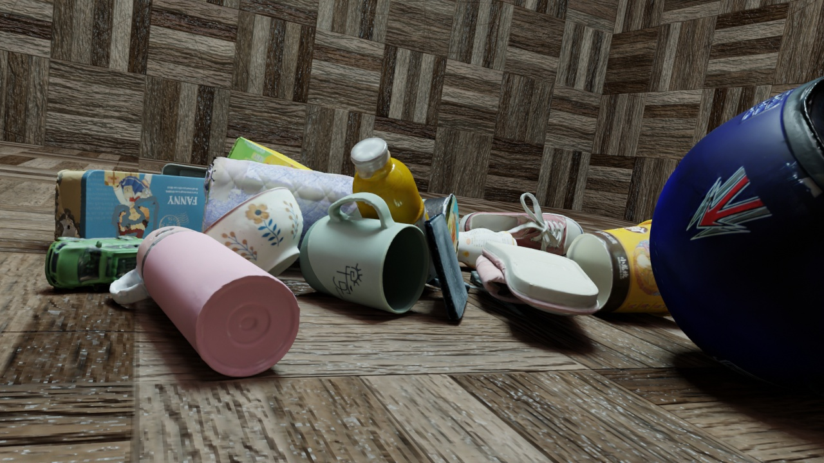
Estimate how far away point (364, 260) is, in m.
0.53
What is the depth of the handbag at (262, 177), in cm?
69.2
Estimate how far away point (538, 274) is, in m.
0.62
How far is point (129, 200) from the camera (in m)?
0.65
